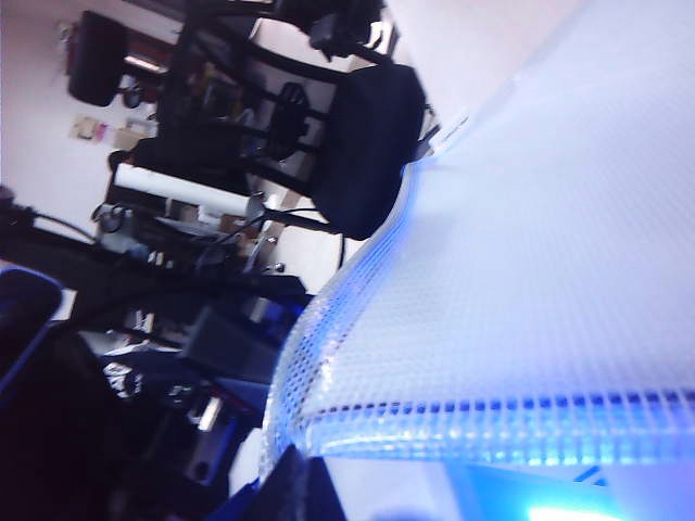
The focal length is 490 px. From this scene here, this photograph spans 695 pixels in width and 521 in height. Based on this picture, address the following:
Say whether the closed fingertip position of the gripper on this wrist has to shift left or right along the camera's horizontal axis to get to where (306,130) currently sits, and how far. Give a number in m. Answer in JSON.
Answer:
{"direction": "left", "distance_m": 0.155}

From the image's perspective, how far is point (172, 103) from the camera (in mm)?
1734

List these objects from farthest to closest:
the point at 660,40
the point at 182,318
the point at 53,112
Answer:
the point at 53,112 > the point at 182,318 > the point at 660,40

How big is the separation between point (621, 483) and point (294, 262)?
2902 millimetres

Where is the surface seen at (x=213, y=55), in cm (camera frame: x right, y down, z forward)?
(-46.3, -67.1, 163.8)

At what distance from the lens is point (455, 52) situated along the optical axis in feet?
1.542

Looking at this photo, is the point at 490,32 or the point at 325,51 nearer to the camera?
the point at 490,32

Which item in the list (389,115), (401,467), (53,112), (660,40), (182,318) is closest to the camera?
(660,40)

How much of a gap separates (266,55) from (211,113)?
323 millimetres

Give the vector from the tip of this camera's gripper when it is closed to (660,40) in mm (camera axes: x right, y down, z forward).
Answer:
(180, -159, 179)

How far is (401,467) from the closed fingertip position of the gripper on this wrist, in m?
0.344

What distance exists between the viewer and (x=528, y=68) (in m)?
0.369

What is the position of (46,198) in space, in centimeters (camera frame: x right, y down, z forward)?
(-245.3, -48.6, 395.9)

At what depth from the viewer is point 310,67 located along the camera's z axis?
1.661m

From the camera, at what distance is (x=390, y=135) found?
1327 millimetres

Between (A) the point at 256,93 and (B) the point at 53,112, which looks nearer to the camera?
(A) the point at 256,93

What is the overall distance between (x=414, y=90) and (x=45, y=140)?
12.346 ft

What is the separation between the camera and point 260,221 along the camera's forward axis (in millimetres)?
1424

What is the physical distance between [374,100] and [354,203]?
11.92 inches

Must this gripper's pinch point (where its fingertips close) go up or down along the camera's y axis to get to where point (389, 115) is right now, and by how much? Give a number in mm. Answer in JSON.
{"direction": "up", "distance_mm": 422}

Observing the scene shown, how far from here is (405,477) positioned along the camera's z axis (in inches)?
15.74

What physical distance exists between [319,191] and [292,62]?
0.435 m

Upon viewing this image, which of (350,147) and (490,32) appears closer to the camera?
(490,32)

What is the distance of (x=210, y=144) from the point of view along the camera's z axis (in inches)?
75.98

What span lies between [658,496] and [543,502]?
0.071 m

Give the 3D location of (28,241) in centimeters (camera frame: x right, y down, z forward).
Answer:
(-30.5, -1.6, 46.5)

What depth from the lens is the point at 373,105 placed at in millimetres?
1420
